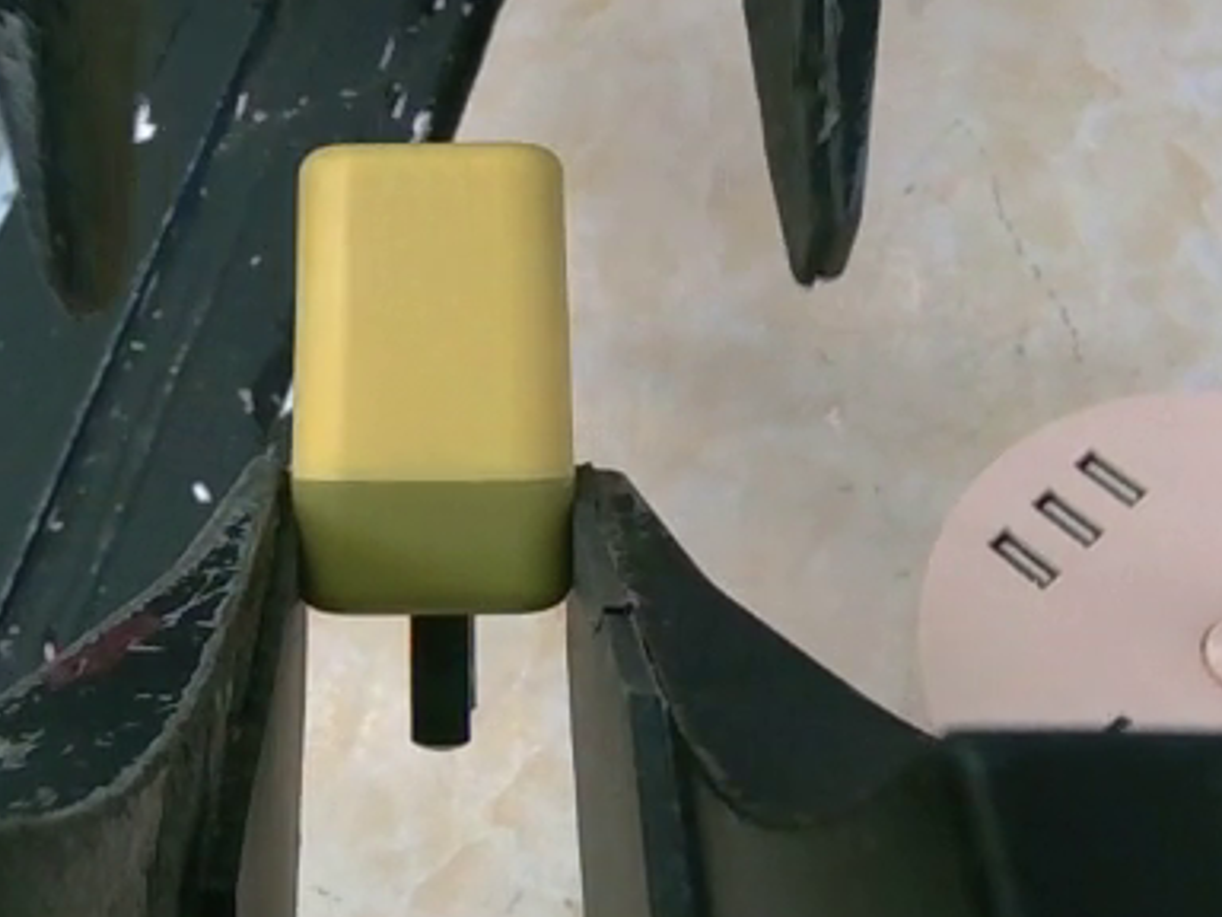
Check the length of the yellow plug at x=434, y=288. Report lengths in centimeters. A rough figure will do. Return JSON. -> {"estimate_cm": 4}
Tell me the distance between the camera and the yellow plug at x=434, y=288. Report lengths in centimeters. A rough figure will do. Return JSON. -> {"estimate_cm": 13}
